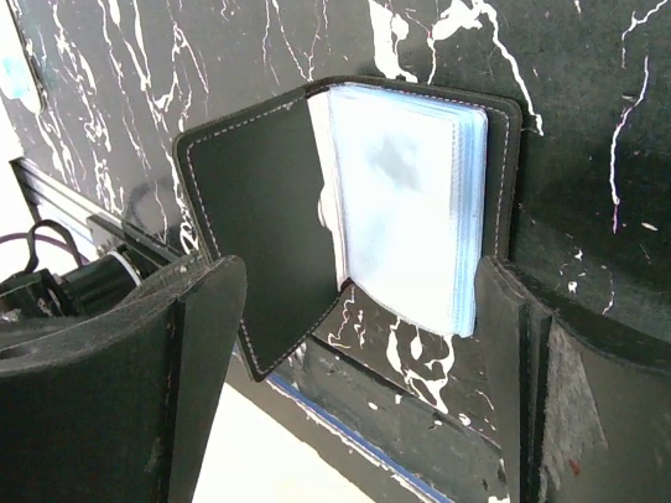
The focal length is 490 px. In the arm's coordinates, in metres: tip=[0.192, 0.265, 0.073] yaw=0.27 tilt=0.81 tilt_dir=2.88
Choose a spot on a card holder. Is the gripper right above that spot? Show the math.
Card holder: pixel (254, 167)
Spot straight below the gripper: (438, 215)
Offset right in the image ≈ -0.058 m
Offset up in the image ≈ 0.014 m
Image right, in the arm's axes = (cos(yaw), sin(yaw)) = (cos(0.27), sin(0.27)) = (0.964, 0.267)
Image up, in the arm's axes = (-sin(yaw), cos(yaw)) = (-0.267, 0.964)
Move = offset right · image right + offset up · image up = -0.058 · (0.964, 0.267) + 0.014 · (-0.267, 0.964) = (-0.060, -0.002) m
Goal = tip + move = (0.192, 0.265) + (-0.060, -0.002) = (0.132, 0.263) m
Length of the move = √((-0.060)² + (-0.002)²) = 0.060 m
Lined up (within 0.02 m)? 0.060 ≥ 0.02, so no
